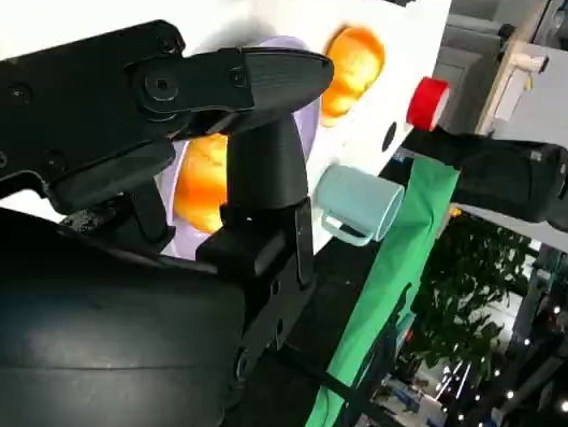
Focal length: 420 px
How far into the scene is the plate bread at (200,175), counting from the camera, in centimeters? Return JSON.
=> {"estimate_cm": 28}
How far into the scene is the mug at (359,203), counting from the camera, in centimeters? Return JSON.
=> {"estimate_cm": 52}
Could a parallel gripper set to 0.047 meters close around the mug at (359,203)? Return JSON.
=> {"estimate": false}
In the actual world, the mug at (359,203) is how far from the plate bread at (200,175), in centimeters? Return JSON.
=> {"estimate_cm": 30}
